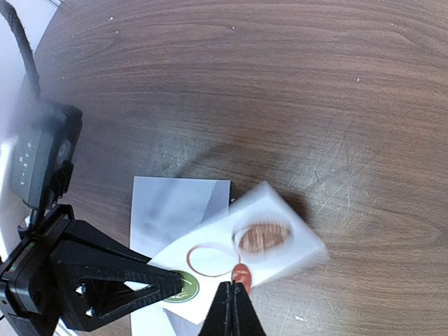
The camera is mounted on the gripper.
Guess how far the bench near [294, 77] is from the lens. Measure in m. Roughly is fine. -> 0.21 meters.
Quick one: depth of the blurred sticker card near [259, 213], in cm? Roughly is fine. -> 11 centimeters.
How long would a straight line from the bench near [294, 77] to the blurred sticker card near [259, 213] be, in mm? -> 153 millimeters.
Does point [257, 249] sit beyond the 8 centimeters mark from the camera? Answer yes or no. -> Yes.
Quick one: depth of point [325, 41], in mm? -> 203 millimeters.
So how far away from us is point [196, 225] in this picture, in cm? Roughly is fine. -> 22 centimeters.
